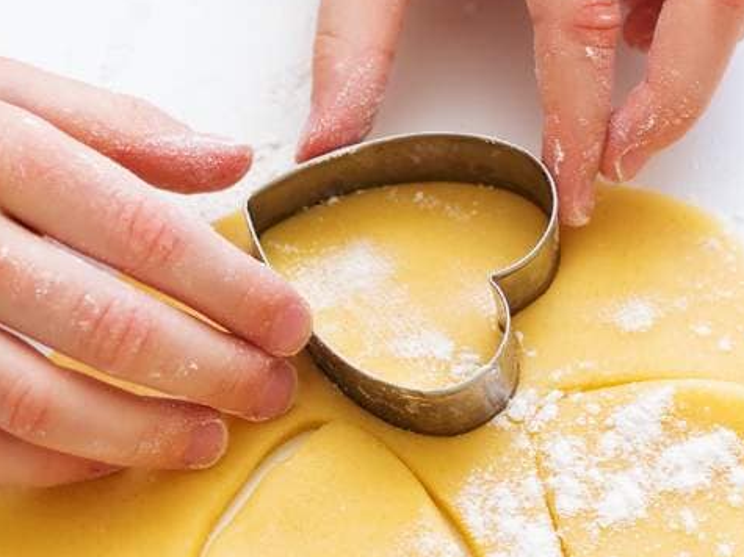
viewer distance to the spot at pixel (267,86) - 24.8 inches
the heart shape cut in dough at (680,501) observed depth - 22.2 inches
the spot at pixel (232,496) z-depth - 22.5 inches
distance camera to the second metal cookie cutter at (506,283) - 22.5 inches
